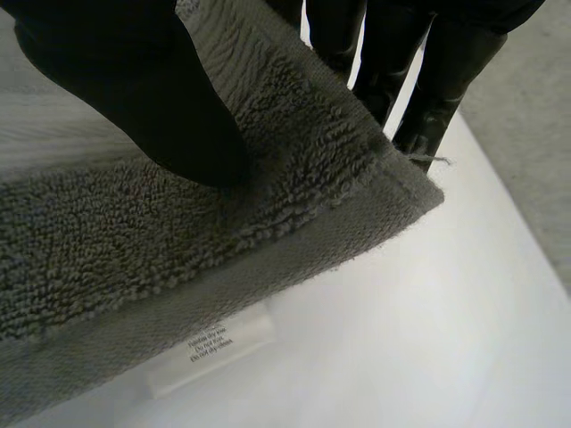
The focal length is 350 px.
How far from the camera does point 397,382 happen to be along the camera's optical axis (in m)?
0.301

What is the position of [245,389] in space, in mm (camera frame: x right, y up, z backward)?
(-25, -120, -236)

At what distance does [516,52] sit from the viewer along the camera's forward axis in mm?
505

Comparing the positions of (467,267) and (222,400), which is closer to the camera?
(222,400)

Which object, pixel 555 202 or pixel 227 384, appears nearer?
pixel 227 384

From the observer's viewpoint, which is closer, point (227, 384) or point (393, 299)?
point (227, 384)

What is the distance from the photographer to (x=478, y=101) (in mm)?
554

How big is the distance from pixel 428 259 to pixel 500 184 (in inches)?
10.93

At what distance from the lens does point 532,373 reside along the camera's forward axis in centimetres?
41.5

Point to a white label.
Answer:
[215,350]

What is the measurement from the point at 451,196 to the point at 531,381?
0.769ft

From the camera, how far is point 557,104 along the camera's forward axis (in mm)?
491

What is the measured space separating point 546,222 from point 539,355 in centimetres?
21.1

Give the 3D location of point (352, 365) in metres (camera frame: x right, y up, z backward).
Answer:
(0.057, -0.126, -0.285)

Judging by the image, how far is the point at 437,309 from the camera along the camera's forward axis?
35.6 cm

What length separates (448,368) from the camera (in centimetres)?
33.7

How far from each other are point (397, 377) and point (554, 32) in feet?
1.641

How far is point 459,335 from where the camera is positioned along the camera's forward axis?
36.2cm
